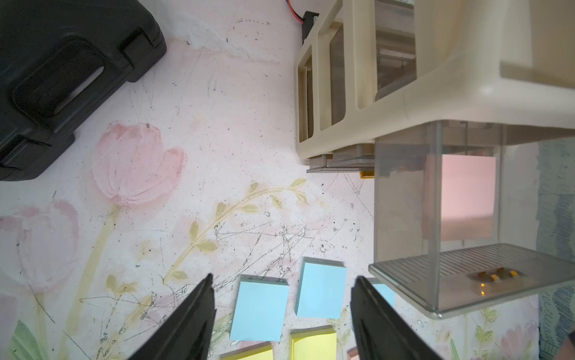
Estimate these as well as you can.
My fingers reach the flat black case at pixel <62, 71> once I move 24.7 cm to the left, 8.3 cm up and 18.7 cm forward.
